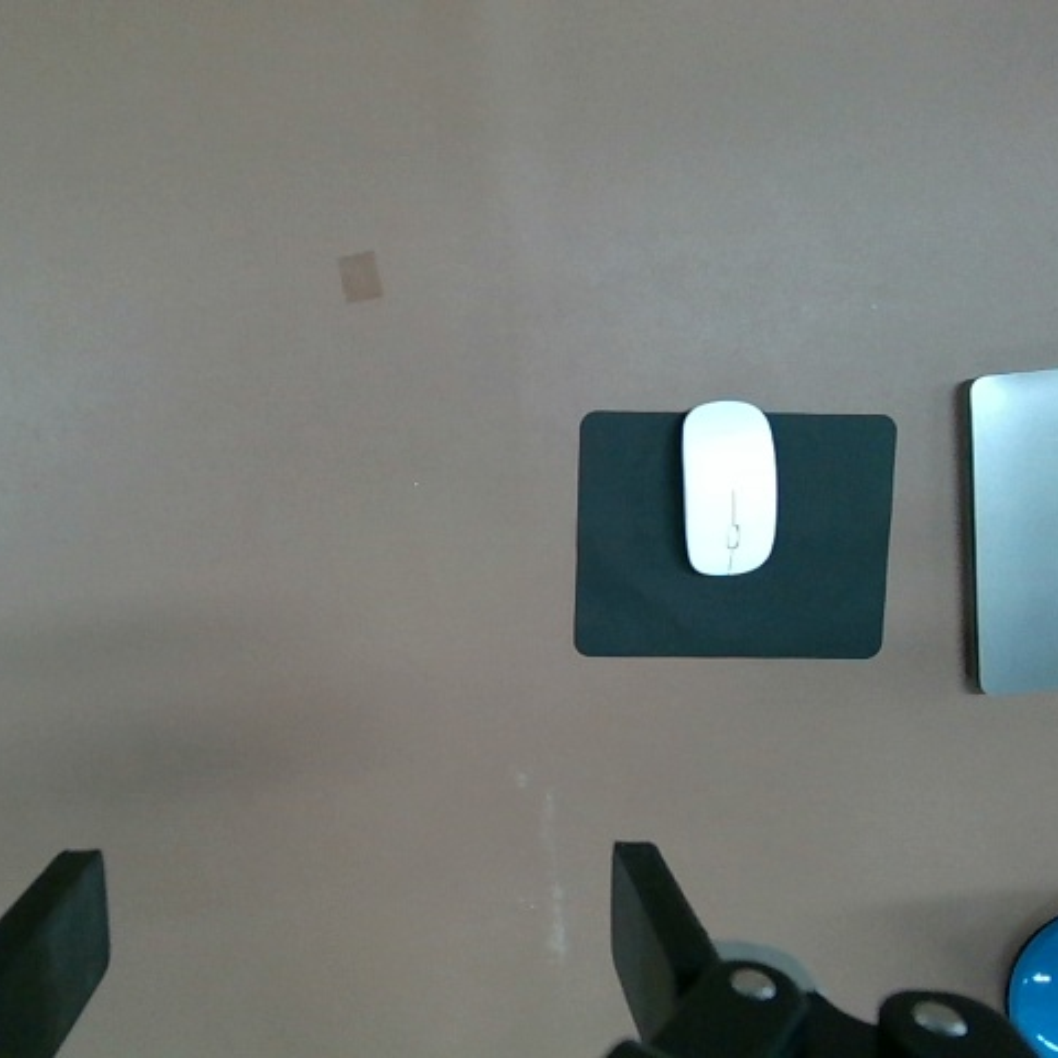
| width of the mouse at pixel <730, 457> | 57 mm |
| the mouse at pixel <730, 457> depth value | 539 mm |
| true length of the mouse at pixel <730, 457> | 110 mm |
